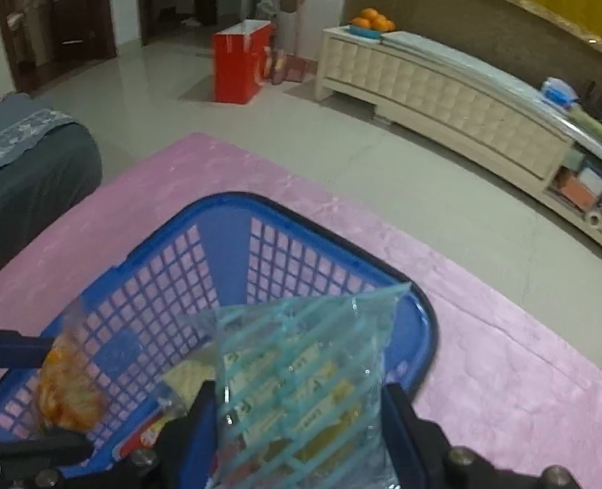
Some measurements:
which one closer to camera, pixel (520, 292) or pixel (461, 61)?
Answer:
Pixel (520, 292).
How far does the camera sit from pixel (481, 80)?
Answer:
111.5 centimetres.
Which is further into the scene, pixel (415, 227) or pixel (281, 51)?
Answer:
Pixel (281, 51).
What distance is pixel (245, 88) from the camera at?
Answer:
148.5 centimetres.
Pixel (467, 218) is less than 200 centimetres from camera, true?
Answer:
Yes.
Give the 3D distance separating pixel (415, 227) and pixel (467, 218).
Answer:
23.4 centimetres.
